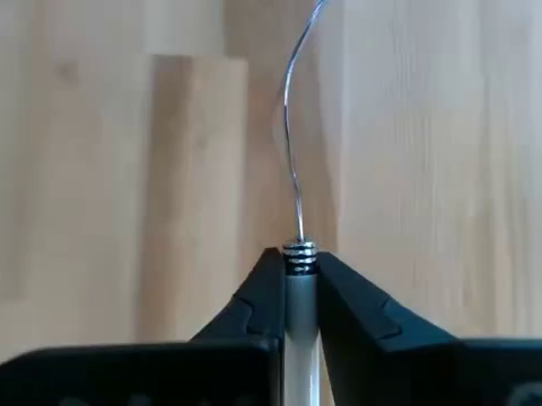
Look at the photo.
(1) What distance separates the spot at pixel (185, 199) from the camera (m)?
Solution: Estimated at 0.155 m.
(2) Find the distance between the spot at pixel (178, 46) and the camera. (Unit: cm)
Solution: Roughly 15.9 cm.
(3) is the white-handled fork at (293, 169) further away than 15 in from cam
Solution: No
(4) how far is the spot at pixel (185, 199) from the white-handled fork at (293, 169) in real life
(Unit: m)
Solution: roughly 0.047 m
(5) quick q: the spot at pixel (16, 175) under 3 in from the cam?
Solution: No
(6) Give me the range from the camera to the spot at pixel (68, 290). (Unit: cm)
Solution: About 15.2 cm.
